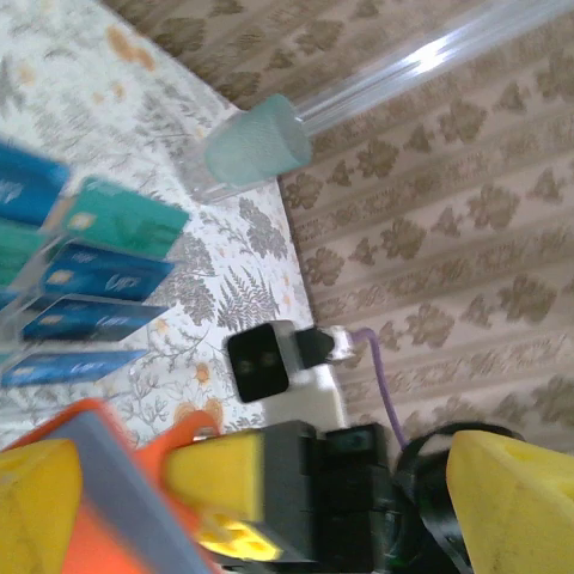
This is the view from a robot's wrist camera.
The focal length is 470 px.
(1) Which side of the fingers is the teal card at (111,215) on, and how far over (centimetres)? Digits only. Count right as positive.
Solution: -8
